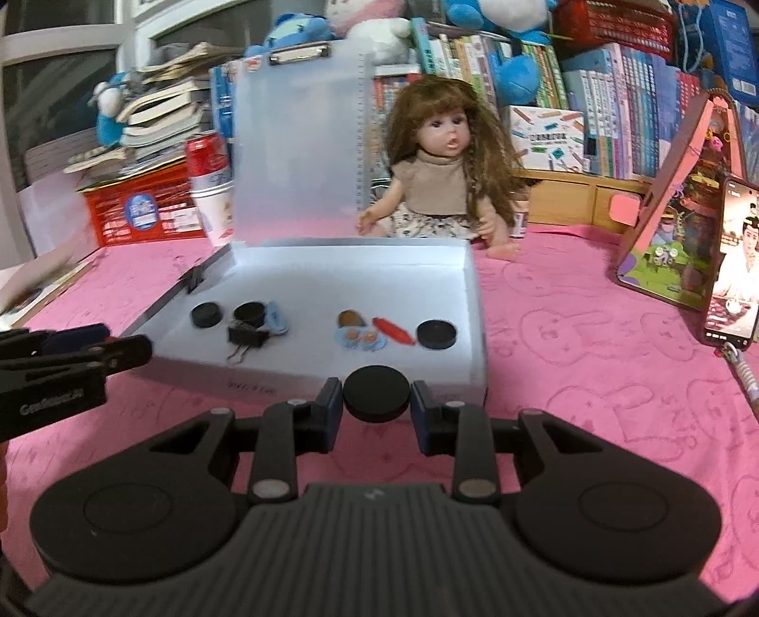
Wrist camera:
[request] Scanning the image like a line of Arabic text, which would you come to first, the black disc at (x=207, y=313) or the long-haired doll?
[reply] the long-haired doll
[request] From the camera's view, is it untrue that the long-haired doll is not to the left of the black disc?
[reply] no
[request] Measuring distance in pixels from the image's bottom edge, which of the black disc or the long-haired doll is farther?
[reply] the long-haired doll
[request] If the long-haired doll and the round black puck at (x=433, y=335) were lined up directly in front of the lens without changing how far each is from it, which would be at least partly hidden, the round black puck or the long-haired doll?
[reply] the long-haired doll
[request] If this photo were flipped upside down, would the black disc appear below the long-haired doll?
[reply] no
